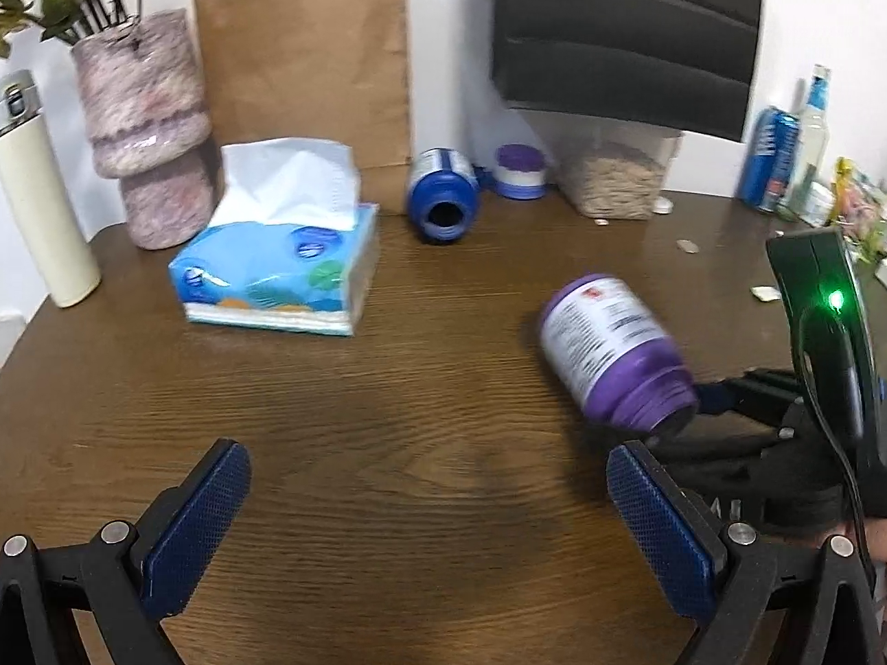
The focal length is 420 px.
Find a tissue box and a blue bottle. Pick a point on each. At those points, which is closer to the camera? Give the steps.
Tissue box: pixel (280, 275), depth: about 25.3 cm
Blue bottle: pixel (441, 196), depth: about 33.6 cm
Depths: 25.3 < 33.6
Answer: tissue box
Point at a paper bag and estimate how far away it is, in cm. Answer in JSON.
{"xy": [307, 62], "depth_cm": 31.9}
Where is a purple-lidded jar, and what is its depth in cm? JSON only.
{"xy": [522, 171], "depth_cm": 43.0}
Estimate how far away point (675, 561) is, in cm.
6.6
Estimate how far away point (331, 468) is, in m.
0.212
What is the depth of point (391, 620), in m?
0.153
